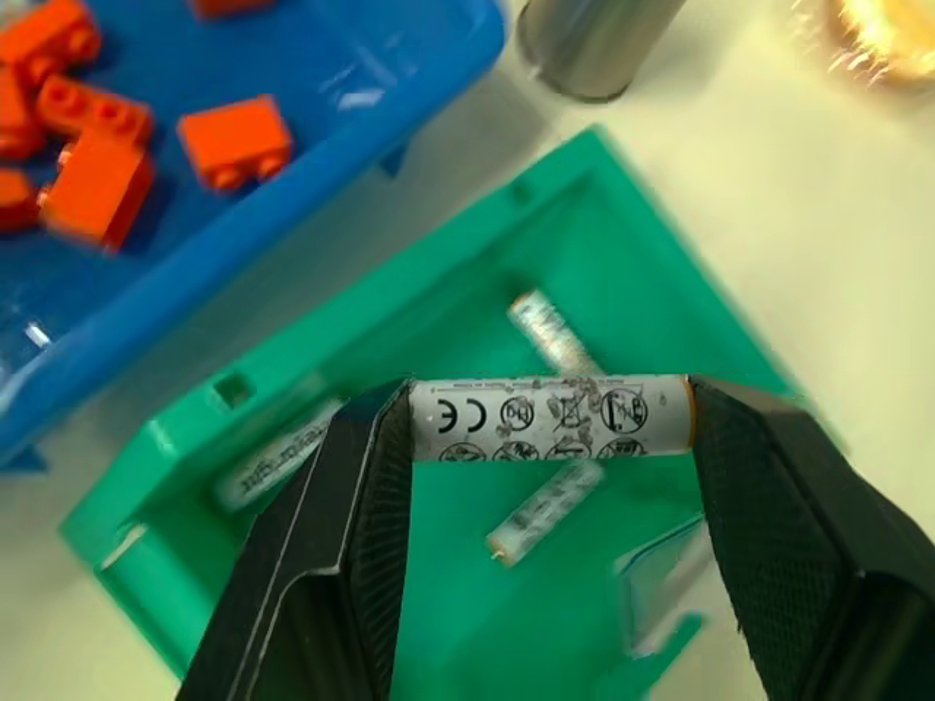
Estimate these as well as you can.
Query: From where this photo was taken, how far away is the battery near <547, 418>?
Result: 0.097 meters
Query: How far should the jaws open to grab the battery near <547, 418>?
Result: 0.014 meters
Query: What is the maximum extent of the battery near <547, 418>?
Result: 0.048 meters
